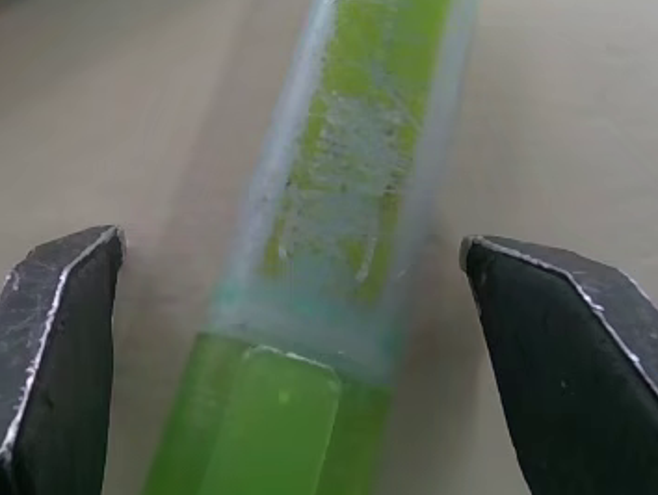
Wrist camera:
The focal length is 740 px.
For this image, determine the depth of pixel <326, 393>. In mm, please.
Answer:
87 mm
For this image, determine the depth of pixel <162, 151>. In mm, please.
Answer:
108 mm
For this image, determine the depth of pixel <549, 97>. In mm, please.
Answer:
123 mm
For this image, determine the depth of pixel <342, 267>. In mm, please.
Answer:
92 mm
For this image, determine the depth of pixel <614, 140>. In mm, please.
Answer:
123 mm
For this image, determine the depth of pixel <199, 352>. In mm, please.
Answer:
89 mm
